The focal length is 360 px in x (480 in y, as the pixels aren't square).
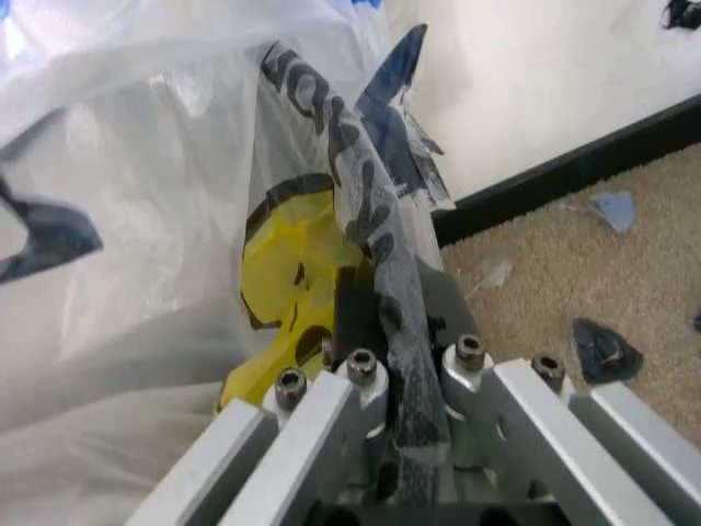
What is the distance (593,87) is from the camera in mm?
390

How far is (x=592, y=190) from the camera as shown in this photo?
1.479 ft

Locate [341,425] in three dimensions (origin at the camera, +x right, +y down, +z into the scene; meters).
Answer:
(-0.001, 0.025, 0.074)

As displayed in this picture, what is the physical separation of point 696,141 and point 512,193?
0.219m

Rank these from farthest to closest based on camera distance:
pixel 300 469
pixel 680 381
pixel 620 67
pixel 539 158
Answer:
pixel 539 158 → pixel 620 67 → pixel 680 381 → pixel 300 469

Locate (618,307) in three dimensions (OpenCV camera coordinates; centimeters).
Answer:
(29.1, 3.3, 37.7)

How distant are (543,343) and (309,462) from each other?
1.303 feet

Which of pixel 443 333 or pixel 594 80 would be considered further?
pixel 594 80

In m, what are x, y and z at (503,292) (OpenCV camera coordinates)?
(0.192, 0.024, 0.436)

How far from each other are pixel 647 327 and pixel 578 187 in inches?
6.13

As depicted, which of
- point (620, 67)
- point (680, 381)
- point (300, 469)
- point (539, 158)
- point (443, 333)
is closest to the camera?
point (300, 469)

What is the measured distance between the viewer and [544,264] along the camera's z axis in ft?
1.418

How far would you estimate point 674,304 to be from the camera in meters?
0.359

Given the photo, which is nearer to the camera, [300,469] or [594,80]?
[300,469]

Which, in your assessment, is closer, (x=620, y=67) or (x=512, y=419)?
(x=512, y=419)

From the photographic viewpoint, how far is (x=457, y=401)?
90 mm

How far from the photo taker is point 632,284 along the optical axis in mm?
384

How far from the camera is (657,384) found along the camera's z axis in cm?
33.2

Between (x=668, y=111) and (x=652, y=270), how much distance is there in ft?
0.491

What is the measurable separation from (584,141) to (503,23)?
17.4 cm

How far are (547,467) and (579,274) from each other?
41.8 cm

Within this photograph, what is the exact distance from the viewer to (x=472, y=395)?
0.087 m

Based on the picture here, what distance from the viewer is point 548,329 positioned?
39.5 cm
